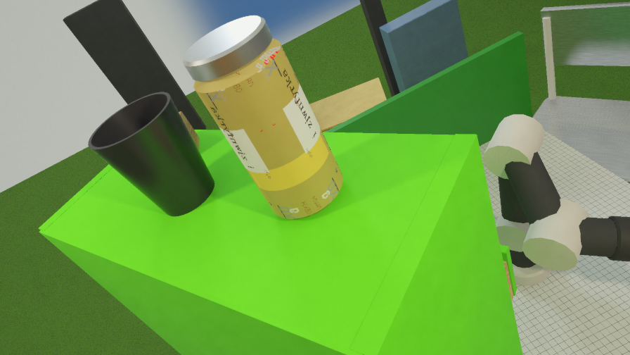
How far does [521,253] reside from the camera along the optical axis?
840 millimetres

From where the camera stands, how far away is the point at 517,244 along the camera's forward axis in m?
0.81

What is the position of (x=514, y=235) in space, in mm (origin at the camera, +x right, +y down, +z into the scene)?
(366, 107, 796)

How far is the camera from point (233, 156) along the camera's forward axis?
470mm

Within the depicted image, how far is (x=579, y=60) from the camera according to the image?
1630 millimetres

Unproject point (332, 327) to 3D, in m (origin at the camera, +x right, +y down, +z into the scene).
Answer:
(0.011, 0.092, 0.264)

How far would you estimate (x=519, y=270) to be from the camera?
0.87 metres

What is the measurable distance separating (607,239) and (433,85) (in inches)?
23.05

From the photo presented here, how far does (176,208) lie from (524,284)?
0.74 m

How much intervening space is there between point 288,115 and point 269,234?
0.11m

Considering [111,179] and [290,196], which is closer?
[290,196]

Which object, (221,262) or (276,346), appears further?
(221,262)

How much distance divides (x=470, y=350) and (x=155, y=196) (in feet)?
1.03

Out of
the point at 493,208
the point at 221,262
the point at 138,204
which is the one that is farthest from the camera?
the point at 493,208

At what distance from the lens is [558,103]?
177.0 cm

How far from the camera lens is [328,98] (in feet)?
6.98

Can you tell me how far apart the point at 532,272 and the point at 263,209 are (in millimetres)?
689

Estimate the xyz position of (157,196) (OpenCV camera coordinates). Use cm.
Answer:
(-14.7, 1.8, 40.4)

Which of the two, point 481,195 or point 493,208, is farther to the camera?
point 493,208

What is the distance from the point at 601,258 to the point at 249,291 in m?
0.82

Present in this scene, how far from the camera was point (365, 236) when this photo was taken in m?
0.31

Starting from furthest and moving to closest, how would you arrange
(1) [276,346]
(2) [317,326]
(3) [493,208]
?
(3) [493,208] → (1) [276,346] → (2) [317,326]

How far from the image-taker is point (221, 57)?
0.856 feet
